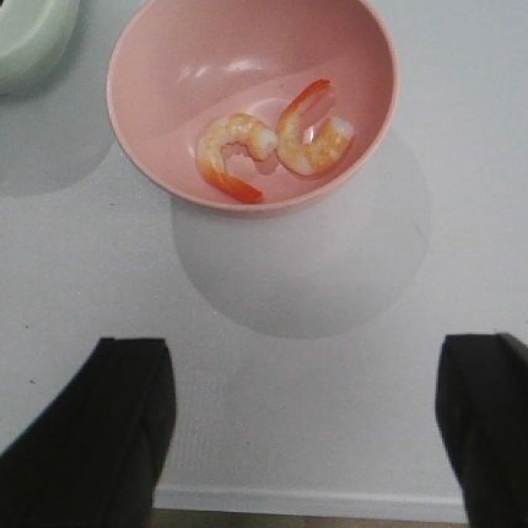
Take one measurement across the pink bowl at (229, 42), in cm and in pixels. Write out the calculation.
True span ≈ 13.1 cm
Edge pixels: (109, 71), (394, 100)
Span in the image = sqrt((394 - 109)^2 + (100 - 71)^2) = 286 px
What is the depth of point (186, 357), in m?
0.29
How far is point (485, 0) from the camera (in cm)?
36.2
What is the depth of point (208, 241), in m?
0.31
